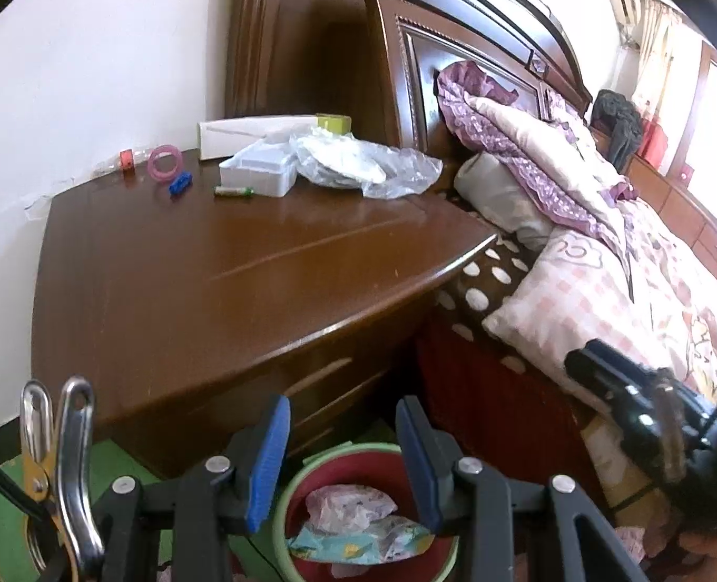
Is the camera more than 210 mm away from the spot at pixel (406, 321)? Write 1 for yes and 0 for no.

1

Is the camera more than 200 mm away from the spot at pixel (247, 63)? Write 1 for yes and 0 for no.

1

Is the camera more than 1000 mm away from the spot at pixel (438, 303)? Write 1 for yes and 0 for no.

0

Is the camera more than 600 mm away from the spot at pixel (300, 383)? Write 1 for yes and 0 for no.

0

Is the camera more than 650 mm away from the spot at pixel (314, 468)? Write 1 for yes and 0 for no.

0

